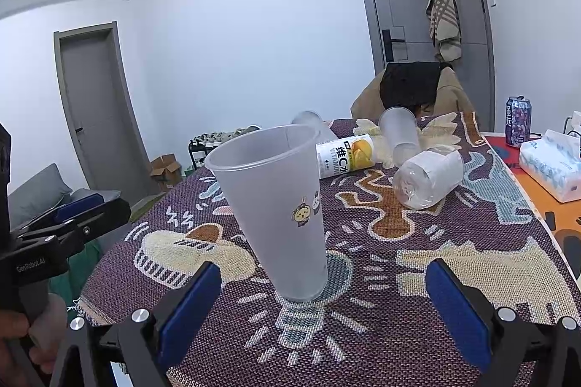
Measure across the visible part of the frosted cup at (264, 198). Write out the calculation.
Real size ≈ 13.5 cm
Opposite edges: (259, 130), (270, 280)
Apparent size = sqrt((270 - 259)^2 + (280 - 130)^2) = 150 px
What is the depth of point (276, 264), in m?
0.20
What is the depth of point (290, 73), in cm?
183.8
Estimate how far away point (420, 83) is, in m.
0.97
